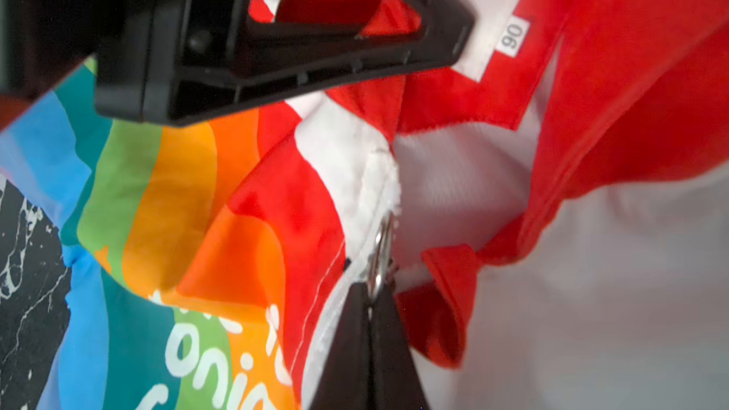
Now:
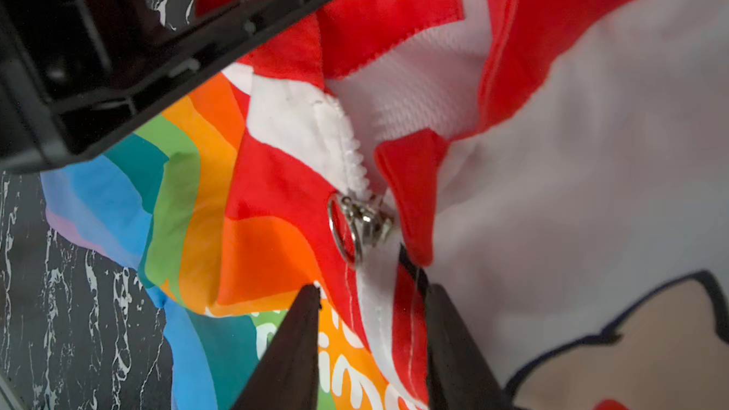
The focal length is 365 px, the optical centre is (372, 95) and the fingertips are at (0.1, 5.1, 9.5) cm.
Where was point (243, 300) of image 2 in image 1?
[200, 297]
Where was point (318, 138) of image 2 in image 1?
[356, 182]
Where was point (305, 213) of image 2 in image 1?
[302, 239]
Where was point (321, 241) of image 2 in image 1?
[300, 271]
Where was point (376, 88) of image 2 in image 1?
[426, 155]
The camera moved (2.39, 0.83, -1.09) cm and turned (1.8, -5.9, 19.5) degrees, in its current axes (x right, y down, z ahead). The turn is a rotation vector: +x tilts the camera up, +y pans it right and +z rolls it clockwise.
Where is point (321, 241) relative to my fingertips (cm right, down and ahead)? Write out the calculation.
Same point in image 1: (300, 271)
Lens distortion: small
Without the rotation = (300, 271) rotated by (-1.8, 5.9, -19.5) degrees = (402, 292)
Parallax in x = 402 - 321 = 81 px
Pixels from centre = 402 - 372 = 30 px
Depth = (focal length * move right - pixels from centre * move ahead) / parallax = (365 * 2.39 - 30 * (-1.09)) / 81 = (872.35 - (-32.7)) / 81 = 905.05 / 81 = 11.2 cm
Right of the camera ≈ -1.6 cm
Down from the camera ≈ 4.2 cm
From the fingertips = (right, down, depth) - fingertips = (-1.6, 4.2, 11.2) - (0.1, 5.1, 9.5) = (-1.7, -0.9, 1.7) cm
Between the fingers? no
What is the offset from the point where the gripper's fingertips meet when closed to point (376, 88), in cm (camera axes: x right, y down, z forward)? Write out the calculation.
Same point in image 1: (426, 155)
Lens distortion: small
Without the rotation = (426, 155) rotated by (-1.8, 5.9, -19.5) degrees = (484, 140)
Parallax in x = 484 - 376 = 108 px
Pixels from centre = 484 - 372 = 112 px
Depth = (focal length * move right - pixels from centre * move ahead) / parallax = (365 * 2.39 - 112 * (-1.09)) / 108 = (872.35 - (-122.08)) / 108 = 994.43 / 108 = 9.2 cm
Right of the camera = (x - centre x) * depth / focal length = (376 - 372) * 9.2 / 365 = 0.1 cm
Down from the camera = (y - centre y) * depth / focal length = (88 - 95) * 9.2 / 365 = -0.2 cm
From the fingertips = (right, down, depth) - fingertips = (0.1, -0.2, 9.2) - (0.1, 5.1, 9.5) = (0.0, -5.3, -0.3) cm
Between the fingers? no
